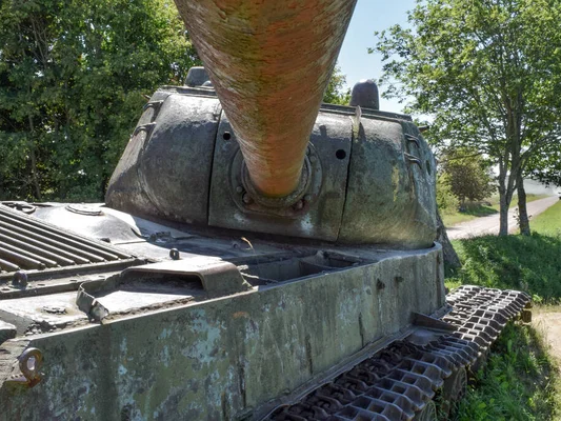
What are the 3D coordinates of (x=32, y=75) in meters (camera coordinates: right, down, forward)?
(-7.38, -4.02, 17.16)

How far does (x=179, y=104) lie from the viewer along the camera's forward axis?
18.8ft

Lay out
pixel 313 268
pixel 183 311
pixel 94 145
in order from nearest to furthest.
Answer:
1. pixel 183 311
2. pixel 313 268
3. pixel 94 145

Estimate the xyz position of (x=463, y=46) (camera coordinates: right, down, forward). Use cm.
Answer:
(585, -523, 1849)

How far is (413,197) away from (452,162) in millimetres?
25696

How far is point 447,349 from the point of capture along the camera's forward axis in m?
5.31

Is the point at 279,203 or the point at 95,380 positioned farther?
the point at 279,203

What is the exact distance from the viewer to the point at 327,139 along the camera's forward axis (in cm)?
541

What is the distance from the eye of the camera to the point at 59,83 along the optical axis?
1773cm

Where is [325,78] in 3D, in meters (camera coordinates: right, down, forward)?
(0.15, -0.45, 1.96)

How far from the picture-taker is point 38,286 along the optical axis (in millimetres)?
2860

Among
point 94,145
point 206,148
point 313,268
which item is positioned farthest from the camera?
point 94,145

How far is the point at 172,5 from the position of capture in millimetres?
23605

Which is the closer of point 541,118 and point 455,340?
point 455,340

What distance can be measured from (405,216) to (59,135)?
14.6 meters

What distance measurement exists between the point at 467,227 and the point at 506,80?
16.0 meters

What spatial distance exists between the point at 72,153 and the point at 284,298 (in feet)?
50.1

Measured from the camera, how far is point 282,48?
161 centimetres

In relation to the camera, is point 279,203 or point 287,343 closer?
point 287,343

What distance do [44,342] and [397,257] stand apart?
3.54 m

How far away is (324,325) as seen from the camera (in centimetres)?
398

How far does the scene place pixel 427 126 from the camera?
695 centimetres

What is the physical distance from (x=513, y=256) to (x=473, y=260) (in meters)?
1.93
